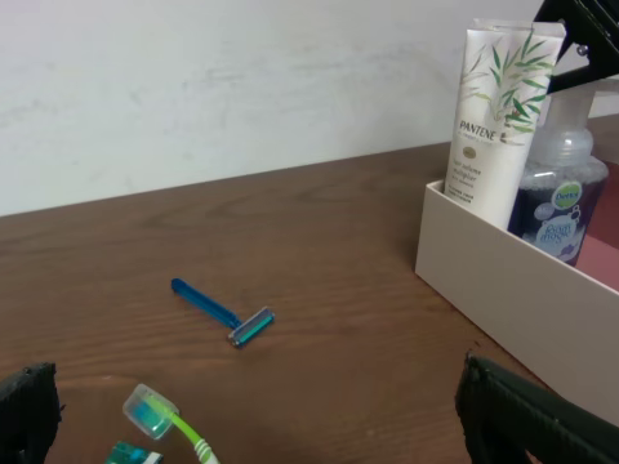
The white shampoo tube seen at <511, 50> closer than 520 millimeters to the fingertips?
yes

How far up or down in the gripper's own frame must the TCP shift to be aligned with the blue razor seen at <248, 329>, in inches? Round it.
6 down

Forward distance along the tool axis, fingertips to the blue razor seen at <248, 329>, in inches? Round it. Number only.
8

